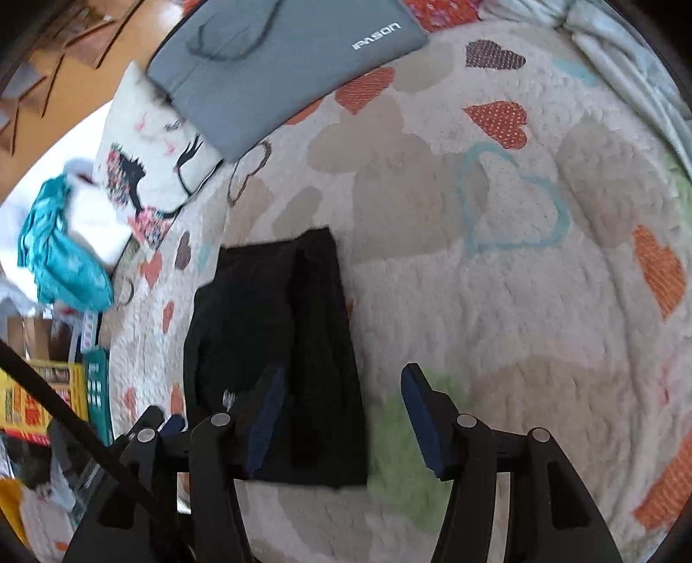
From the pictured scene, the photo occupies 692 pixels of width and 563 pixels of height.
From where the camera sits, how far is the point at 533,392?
10.8 centimetres

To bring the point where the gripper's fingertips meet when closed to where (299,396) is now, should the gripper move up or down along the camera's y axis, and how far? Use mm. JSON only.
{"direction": "down", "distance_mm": 29}

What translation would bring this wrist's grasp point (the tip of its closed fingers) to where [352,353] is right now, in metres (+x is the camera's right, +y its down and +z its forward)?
(0.006, -0.001, 0.038)

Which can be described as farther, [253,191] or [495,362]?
[253,191]

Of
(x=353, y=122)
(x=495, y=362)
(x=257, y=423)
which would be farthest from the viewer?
(x=353, y=122)

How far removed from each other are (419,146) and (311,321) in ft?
0.556

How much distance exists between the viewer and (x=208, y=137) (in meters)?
0.352

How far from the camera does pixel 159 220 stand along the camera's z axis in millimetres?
462

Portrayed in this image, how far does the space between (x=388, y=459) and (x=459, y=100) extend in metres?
0.295

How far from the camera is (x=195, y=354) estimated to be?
205 mm

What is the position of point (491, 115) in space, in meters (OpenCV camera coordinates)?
(0.128, -0.156, 0.162)

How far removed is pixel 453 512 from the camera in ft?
0.137

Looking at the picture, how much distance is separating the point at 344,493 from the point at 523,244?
0.653 feet

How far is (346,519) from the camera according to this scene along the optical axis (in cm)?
13.8

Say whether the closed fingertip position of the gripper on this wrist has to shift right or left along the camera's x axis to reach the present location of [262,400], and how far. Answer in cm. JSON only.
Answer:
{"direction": "left", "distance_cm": 3.0}

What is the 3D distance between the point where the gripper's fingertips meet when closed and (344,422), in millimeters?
48

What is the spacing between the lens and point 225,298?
20.6 cm

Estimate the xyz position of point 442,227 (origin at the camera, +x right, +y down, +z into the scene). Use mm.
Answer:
(68, -48, 169)

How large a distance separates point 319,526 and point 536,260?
0.238 metres

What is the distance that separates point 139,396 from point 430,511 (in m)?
0.582

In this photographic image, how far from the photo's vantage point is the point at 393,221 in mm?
191

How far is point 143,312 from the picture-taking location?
0.502 meters

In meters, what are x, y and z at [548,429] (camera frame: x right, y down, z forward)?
(0.108, 0.069, 0.096)

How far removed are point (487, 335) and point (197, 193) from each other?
1.816ft

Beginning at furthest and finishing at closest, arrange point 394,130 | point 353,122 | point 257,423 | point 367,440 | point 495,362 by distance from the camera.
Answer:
point 353,122, point 394,130, point 367,440, point 495,362, point 257,423

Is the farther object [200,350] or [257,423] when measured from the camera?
[200,350]

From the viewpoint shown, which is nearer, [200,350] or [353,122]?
[200,350]
